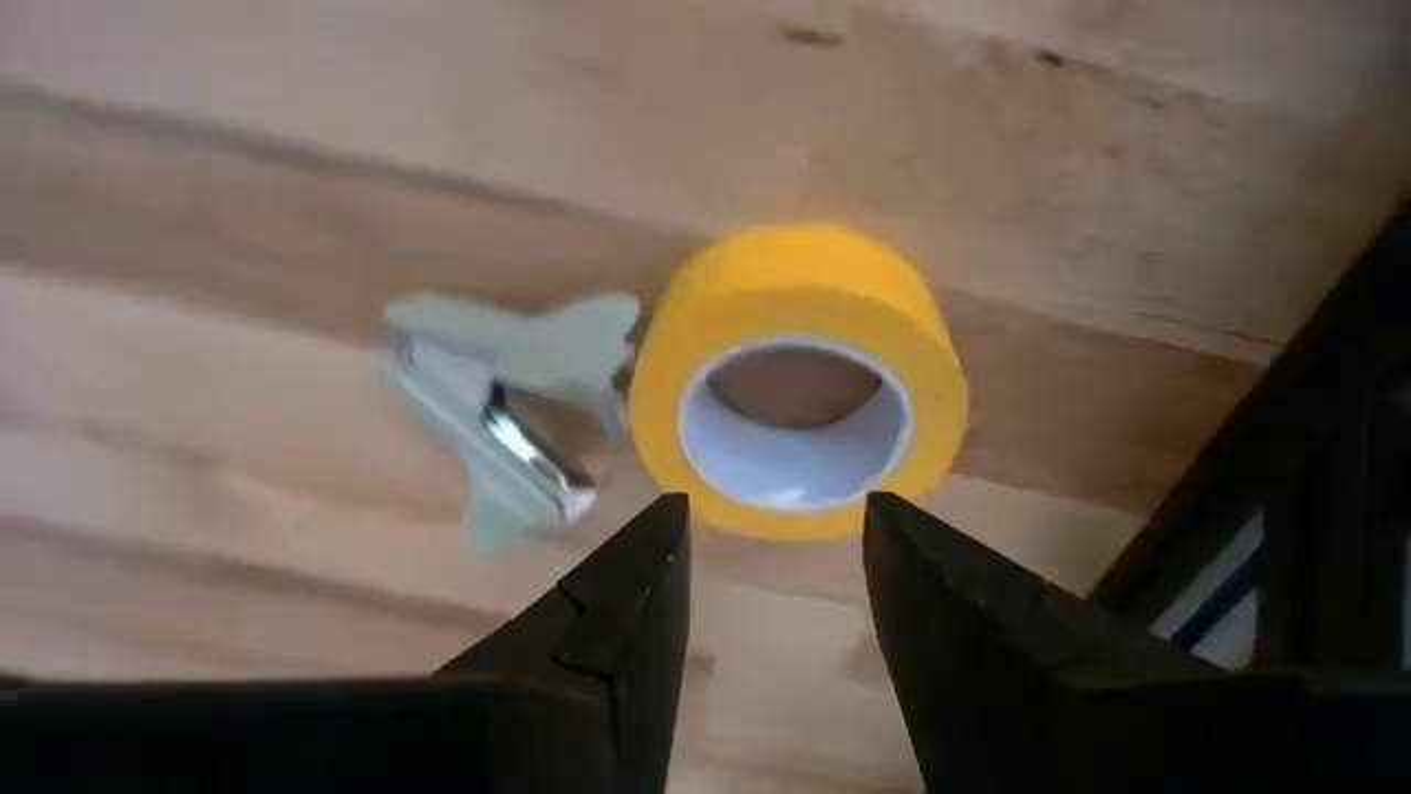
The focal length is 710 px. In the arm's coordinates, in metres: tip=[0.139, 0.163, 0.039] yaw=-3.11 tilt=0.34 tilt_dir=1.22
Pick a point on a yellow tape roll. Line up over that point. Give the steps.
Yellow tape roll: at (790, 285)
Going straight down, the gripper lands at: (802, 325)
Gap right in the image ≈ -0.002 m
Gap up in the image ≈ 0.023 m
Image right, in the arm's axes = (cos(yaw), sin(yaw)) = (cos(-3.11), sin(-3.11)) = (-1.000, -0.032)
Image up, in the arm's axes = (-sin(yaw), cos(yaw)) = (0.032, -1.000)
Move = gap right * image right + gap up * image up = -0.002 * (-1.000, -0.032) + 0.023 * (0.032, -1.000) = (0.003, -0.023) m
Goal = tip + move = (0.139, 0.163) + (0.003, -0.023) = (0.142, 0.140) m
Length of the move = sqrt(0.003^2 + (-0.023)^2) = 0.023 m
Lined up to begin with (within 0.02 m)? 0.023 >= 0.02, so no
